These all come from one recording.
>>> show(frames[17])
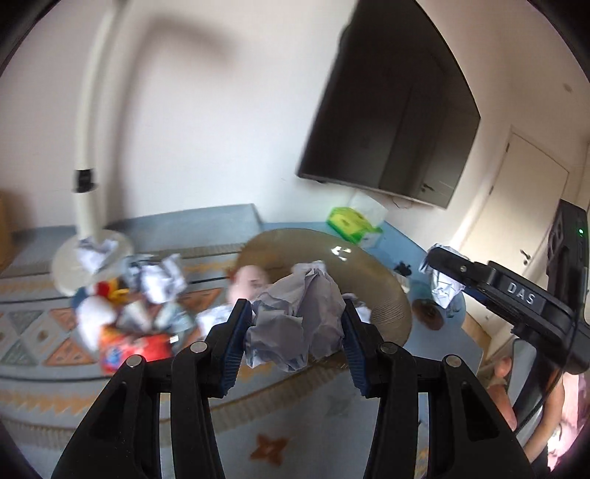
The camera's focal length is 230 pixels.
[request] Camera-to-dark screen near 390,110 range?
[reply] 38.6 cm
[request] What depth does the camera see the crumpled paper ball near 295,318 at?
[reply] 9.5 cm
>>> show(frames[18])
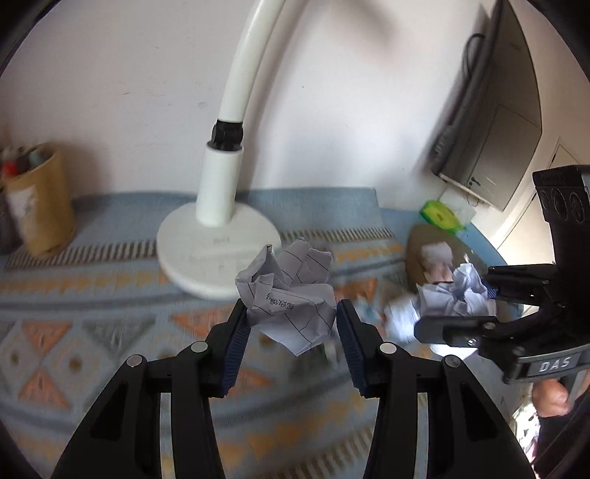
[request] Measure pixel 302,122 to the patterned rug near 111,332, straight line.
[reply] 35.0 cm
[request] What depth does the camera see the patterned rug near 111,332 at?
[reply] 14.8 cm
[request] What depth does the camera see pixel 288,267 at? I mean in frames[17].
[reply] 37.7 cm
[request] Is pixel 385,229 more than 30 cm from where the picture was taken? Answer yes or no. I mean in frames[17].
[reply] yes
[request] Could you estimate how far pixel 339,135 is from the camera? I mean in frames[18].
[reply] 33.5 cm
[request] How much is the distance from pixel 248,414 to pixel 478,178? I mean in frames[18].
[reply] 66.2 cm
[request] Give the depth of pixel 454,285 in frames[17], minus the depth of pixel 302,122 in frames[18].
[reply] -14.9 cm
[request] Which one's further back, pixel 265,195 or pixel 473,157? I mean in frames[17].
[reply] pixel 473,157
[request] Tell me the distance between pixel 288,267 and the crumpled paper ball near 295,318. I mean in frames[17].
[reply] 28.2 cm
